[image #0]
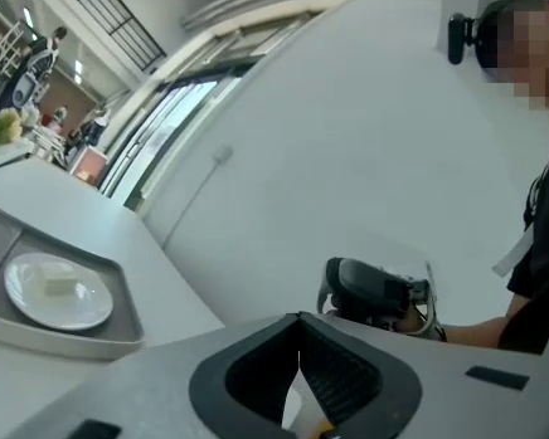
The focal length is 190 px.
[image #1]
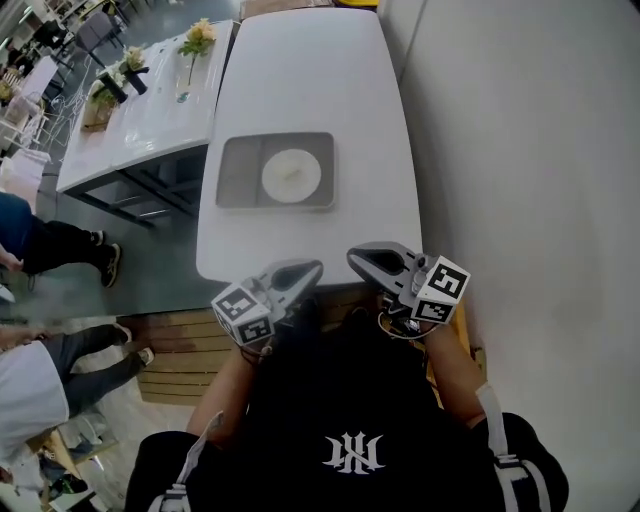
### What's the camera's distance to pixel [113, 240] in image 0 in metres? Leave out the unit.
0.48

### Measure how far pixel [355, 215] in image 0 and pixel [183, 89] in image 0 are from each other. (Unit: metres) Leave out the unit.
3.24

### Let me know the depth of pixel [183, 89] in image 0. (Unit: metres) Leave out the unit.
2.49

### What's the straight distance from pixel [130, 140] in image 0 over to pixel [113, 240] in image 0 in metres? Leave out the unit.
2.97

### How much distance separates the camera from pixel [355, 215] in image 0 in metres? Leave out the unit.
0.59

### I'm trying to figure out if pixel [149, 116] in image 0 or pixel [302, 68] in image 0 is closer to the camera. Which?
pixel [302, 68] in image 0

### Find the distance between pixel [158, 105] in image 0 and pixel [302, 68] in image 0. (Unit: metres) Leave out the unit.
2.90

